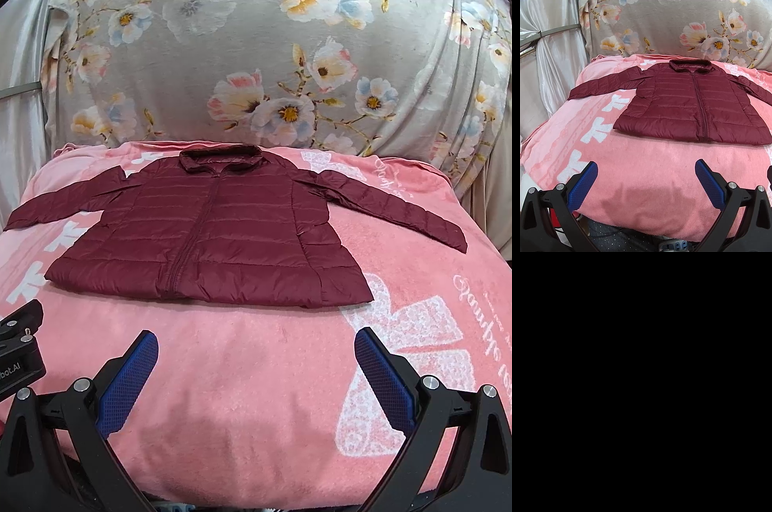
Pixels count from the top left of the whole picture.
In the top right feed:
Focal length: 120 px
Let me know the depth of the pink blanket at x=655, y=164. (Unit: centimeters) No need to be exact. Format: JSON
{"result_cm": 26}
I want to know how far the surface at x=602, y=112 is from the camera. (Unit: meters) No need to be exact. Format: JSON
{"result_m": 0.43}
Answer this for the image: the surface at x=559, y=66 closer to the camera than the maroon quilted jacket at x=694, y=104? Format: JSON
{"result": false}
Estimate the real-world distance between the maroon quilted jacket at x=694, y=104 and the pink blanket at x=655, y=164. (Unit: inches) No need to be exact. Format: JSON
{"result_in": 9}
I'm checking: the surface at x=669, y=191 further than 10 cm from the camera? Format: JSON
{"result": true}
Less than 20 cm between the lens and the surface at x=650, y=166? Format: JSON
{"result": false}
